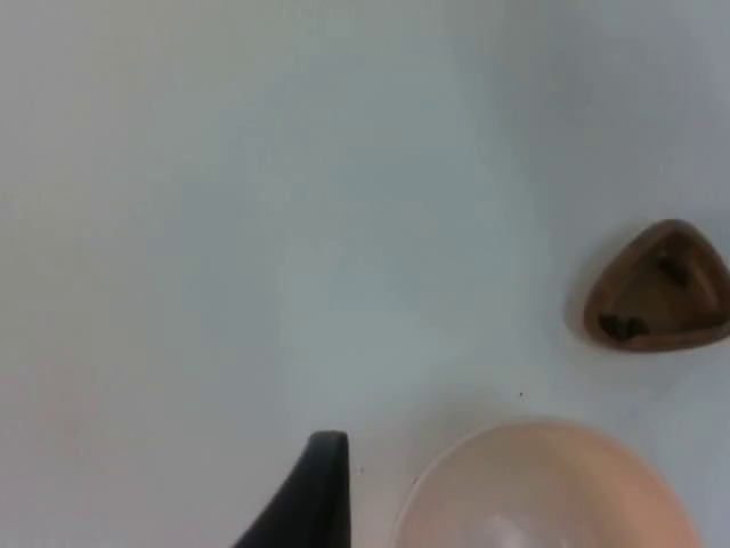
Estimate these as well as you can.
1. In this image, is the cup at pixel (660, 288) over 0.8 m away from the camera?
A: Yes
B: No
B
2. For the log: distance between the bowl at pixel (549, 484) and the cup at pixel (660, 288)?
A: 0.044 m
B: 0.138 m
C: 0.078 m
B
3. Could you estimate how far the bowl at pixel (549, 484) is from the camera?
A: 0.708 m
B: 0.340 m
B
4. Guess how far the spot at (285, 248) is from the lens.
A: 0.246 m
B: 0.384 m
B
